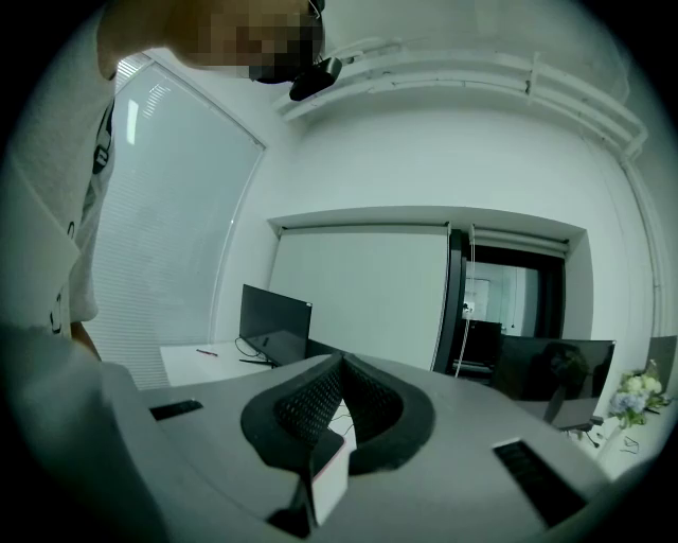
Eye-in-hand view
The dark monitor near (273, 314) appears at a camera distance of 78.8 cm.
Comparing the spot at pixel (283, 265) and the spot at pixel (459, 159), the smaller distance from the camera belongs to the spot at pixel (459, 159).
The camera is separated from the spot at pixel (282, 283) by 129.2 cm.
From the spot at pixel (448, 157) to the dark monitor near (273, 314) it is 138.6 cm.
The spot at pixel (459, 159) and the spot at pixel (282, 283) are 155.3 cm apart.
